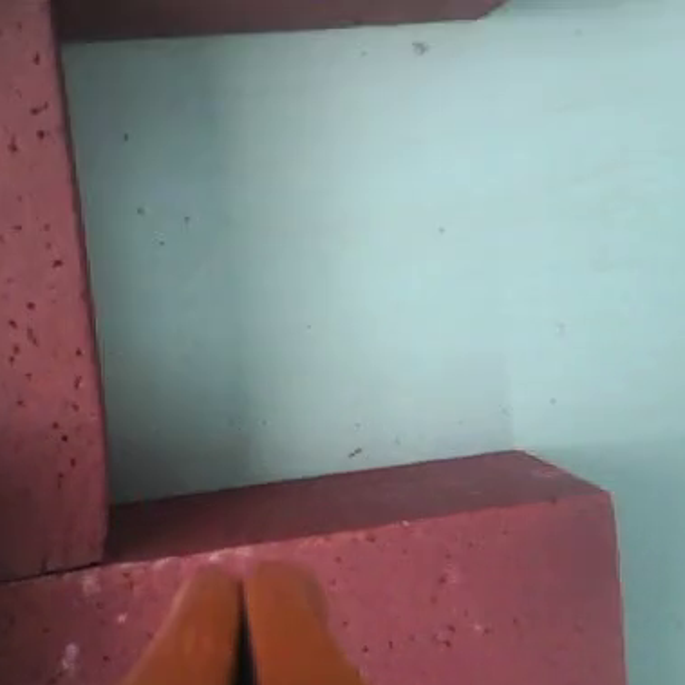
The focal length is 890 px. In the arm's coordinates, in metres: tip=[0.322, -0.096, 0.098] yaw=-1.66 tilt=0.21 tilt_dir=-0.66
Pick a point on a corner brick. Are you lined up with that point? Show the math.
Corner brick: at (452, 597)
Where the gripper would land: (190, 435)
Gap right in the picture ~ 0.057 m
Gap up in the picture ~ -0.026 m
Picture right, in the arm's axes = (cos(yaw), sin(yaw)) = (cos(-1.66), sin(-1.66)) = (-0.089, -0.996)
Picture up, in the arm's axes = (-sin(yaw), cos(yaw)) = (0.996, -0.089)
Move = gap right * picture right + gap up * picture up = 0.057 * (-0.089, -0.996) + (-0.026) * (0.996, -0.089) = (-0.031, -0.054) m
New position = tip + move = (0.322, -0.096) + (-0.031, -0.054) = (0.291, -0.150) m
Length of the move = sqrt((-0.031)**2 + (-0.054)**2) = 0.062 m
Lined up (within 0.02 m)? 0.062 >= 0.02, so no
